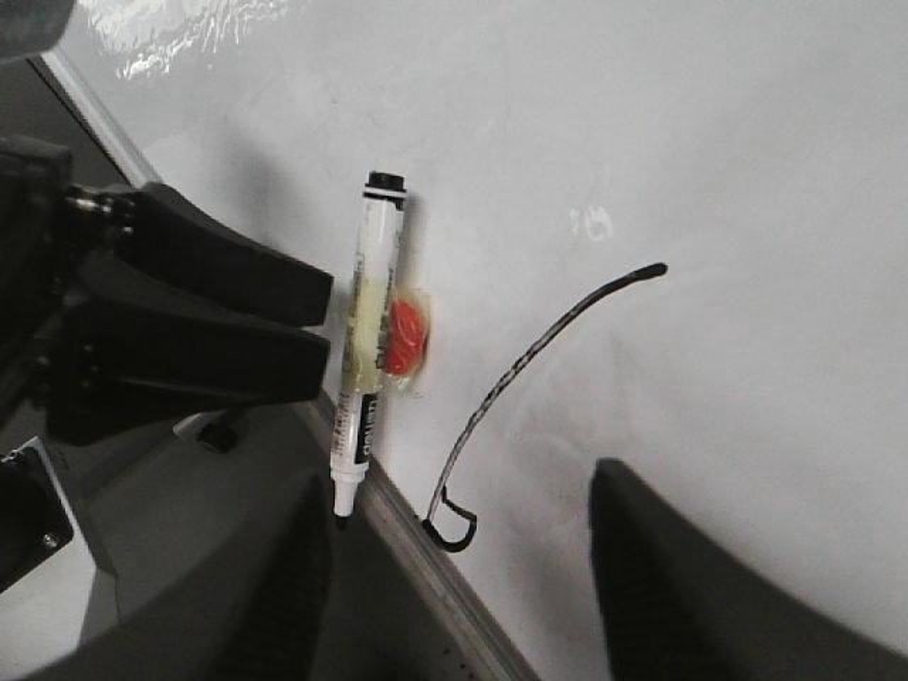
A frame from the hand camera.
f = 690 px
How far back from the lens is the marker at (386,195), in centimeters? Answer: about 24.9 cm
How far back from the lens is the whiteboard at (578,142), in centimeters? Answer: about 22.5 cm
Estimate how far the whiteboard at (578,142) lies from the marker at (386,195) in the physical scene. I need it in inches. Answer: about 2.8 in
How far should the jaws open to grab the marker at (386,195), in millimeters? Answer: about 15 mm
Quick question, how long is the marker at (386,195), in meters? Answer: about 0.143 m
